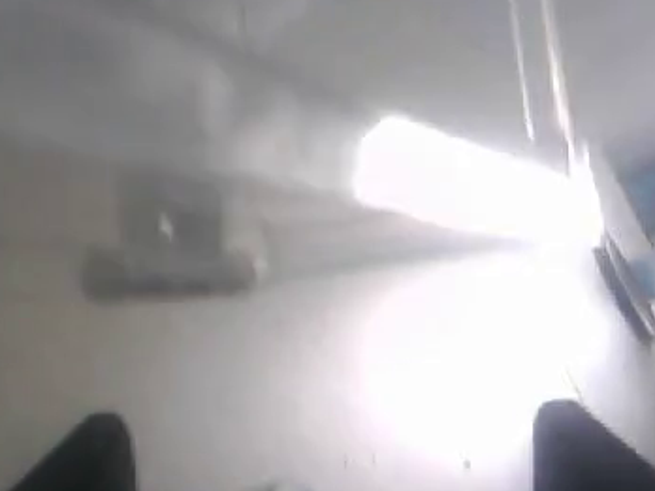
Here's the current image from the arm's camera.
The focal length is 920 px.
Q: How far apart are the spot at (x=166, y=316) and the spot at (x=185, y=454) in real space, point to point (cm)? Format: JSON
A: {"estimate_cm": 5.3}
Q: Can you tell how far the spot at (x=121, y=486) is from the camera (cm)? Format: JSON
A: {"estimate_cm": 11.2}
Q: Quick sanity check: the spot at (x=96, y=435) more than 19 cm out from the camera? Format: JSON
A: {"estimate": false}
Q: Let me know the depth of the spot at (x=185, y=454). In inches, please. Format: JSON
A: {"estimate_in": 12.3}
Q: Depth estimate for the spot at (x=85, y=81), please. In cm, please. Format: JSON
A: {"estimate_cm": 35.8}
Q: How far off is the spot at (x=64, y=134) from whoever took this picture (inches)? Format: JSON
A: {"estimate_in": 13.2}
